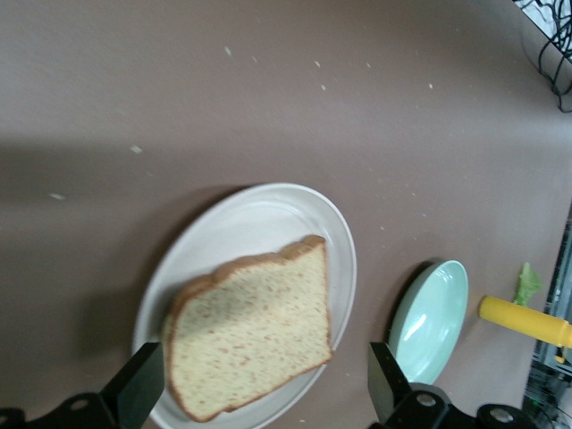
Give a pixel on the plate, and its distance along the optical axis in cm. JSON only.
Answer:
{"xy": [241, 223], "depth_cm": 25.4}

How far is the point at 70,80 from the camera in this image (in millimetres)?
175

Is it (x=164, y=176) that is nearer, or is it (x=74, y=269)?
(x=74, y=269)

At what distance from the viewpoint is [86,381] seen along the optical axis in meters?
0.21

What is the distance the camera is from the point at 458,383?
2.354 feet

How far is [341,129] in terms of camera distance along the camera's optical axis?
318 mm

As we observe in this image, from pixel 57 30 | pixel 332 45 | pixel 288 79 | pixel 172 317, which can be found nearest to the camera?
pixel 57 30

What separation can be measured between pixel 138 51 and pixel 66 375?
191mm

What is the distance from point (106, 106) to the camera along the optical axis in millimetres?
188

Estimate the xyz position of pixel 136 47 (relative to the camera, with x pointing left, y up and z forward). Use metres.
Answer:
(0.085, 0.095, 0.192)

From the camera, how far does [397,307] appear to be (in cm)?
46.1

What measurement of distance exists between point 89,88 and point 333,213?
20.2cm

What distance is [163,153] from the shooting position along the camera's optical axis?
21.3cm

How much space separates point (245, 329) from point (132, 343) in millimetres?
77

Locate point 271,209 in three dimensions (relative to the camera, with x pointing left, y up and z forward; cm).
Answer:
(1.4, 0.7, 26.9)

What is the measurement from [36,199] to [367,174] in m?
0.28

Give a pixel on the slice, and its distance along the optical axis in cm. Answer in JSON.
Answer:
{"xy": [254, 335], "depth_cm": 26.5}

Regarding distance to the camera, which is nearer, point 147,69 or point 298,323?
point 147,69

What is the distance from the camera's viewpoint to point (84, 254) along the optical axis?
0.19 meters
